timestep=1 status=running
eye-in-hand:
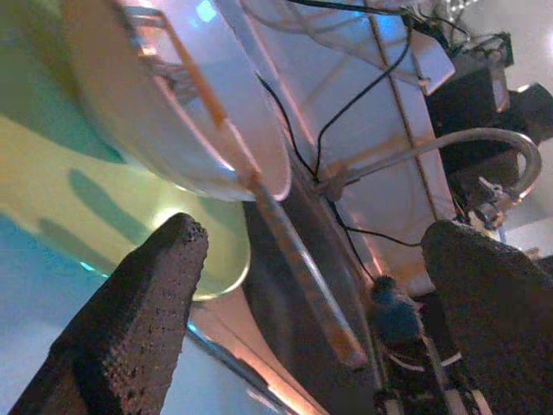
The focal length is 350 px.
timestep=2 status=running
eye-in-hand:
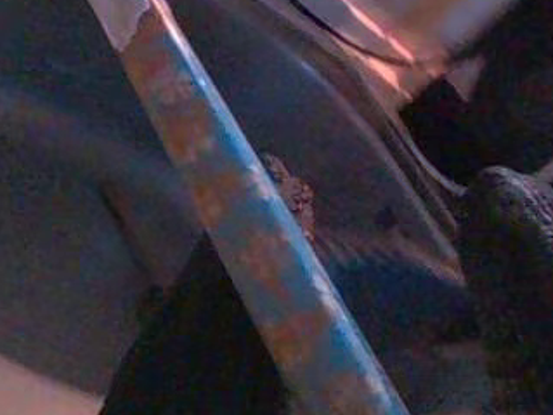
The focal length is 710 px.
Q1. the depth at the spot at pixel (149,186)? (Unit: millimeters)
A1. I'd say 625 millimetres.

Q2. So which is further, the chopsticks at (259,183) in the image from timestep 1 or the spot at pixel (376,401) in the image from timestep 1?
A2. the spot at pixel (376,401) in the image from timestep 1

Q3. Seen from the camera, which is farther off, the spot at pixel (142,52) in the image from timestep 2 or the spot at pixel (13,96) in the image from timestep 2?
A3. the spot at pixel (13,96) in the image from timestep 2

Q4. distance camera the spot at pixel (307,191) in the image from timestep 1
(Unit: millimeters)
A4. 624 millimetres or so.

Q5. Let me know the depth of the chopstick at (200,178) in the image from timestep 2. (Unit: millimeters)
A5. It's about 70 millimetres away.

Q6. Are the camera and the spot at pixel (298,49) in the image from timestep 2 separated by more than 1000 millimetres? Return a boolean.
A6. false

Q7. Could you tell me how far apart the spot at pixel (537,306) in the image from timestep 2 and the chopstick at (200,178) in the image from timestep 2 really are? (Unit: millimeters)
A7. Around 36 millimetres.

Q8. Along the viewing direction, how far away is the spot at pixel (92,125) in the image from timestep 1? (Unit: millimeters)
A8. Close to 167 millimetres.

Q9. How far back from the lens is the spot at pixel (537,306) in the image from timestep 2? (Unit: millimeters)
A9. Roughly 70 millimetres from the viewpoint.

